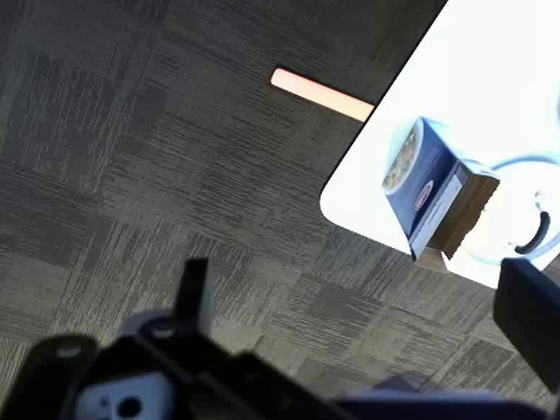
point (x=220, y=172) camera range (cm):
134.5
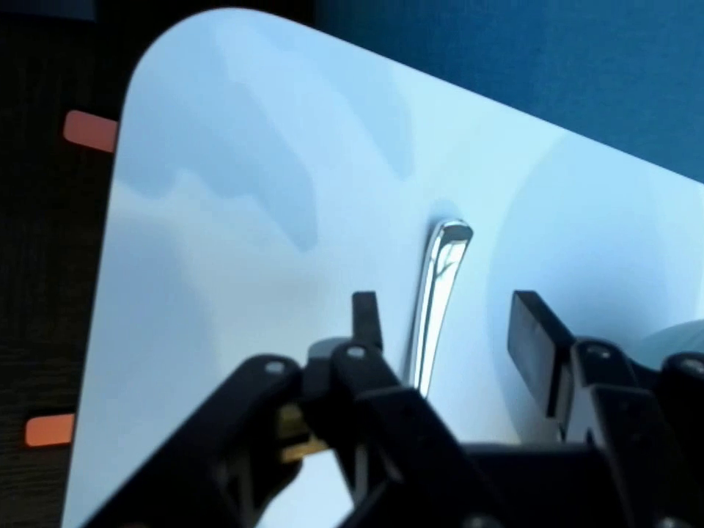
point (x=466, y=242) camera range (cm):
22.2
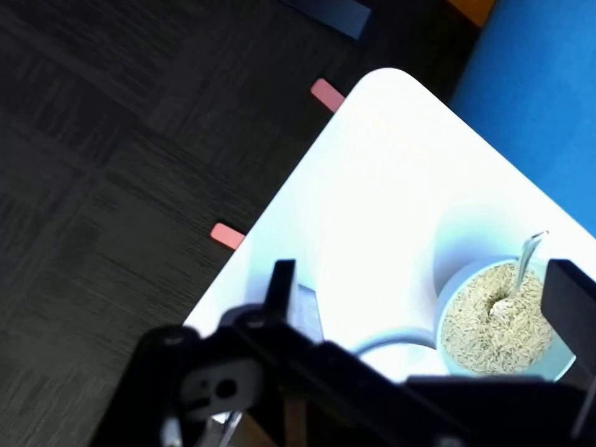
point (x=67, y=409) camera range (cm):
117.7
